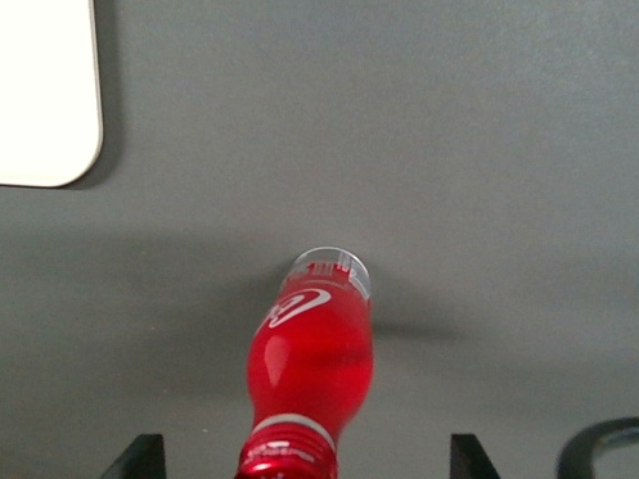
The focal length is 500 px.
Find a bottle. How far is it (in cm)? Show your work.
Location: (310, 351)
Edges: (248, 386), (363, 400)
Size in pixels = sqrt((363 - 248)^2 + (400 - 386)^2) = 116 px
True size: about 4.4 cm
Distance = focal length * true size / size in pixels = 500 * 4.4 / 116 = 19.0 cm
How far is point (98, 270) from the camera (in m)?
0.304
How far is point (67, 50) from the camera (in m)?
0.268
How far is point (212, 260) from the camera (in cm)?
30.0
